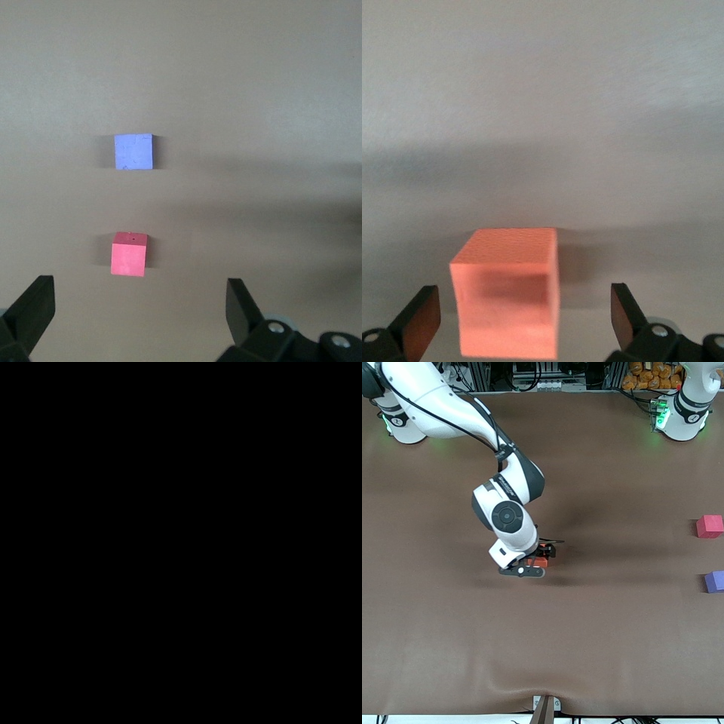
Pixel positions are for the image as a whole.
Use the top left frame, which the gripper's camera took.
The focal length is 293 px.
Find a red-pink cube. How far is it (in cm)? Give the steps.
Location: (128, 254)
Opposite edges: (126, 275), (130, 232)
Size in pixels = √((130 - 126)² + (275 - 232)²) = 43 px
Physical size ≈ 8.0 cm
Depth = focal length × physical size / size in pixels = 293 × 8.0 / 43 = 54.5 cm
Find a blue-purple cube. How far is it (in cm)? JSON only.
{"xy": [133, 151], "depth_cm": 48.6}
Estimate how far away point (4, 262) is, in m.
0.58
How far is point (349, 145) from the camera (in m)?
0.55
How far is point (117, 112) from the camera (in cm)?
53.3
